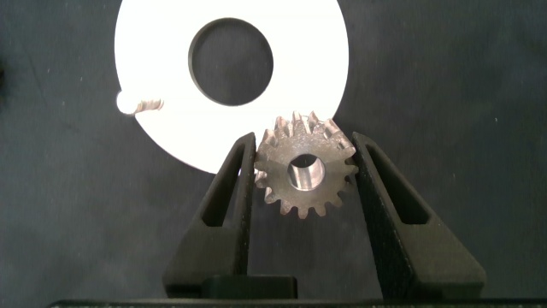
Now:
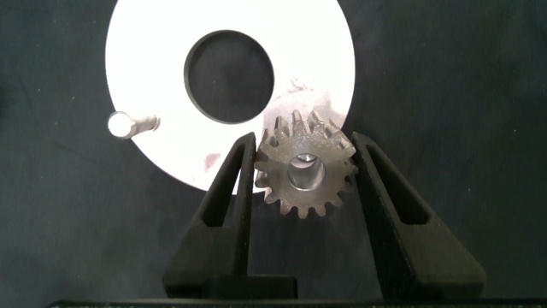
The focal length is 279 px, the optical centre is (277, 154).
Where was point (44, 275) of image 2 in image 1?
[45, 253]
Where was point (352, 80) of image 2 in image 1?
[346, 69]
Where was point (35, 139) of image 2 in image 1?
[42, 118]
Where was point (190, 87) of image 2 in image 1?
[193, 71]
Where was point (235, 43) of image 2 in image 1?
[237, 30]
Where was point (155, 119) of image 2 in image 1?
[159, 100]
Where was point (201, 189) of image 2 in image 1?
[200, 169]
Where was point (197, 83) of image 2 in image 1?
[201, 67]
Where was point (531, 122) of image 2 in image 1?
[510, 112]
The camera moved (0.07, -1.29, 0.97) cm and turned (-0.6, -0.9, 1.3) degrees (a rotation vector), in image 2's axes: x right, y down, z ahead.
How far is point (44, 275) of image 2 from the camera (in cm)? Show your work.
Match in image 1: (45, 253)
Lens distortion: small
Without the rotation = (45, 253) rotated by (0.6, 0.9, -1.3) degrees = (55, 254)
Parallax in y = 254 - 275 = -21 px
Pixels from centre = 254 - 154 = 100 px
Depth = (focal length × move down - pixels from centre × move ahead) / parallax = (279 × (-1.29) - 100 × 0.97) / (-21) = (-359.91 - 97) / (-21) = -456.91 / (-21) = 21.8 cm
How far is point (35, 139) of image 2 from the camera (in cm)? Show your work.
Match in image 1: (42, 118)
Lens distortion: small
Without the rotation = (42, 118) rotated by (0.6, 0.9, -1.3) degrees = (48, 121)
Parallax in y = 121 - 139 = -18 px
Pixels from centre = 121 - 154 = -33 px
Depth = (focal length × move down - pixels from centre × move ahead) / parallax = (279 × (-1.29) - (-33) × 0.97) / (-18) = (-359.91 - (-32.01)) / (-18) = -327.9 / (-18) = 18.2 cm
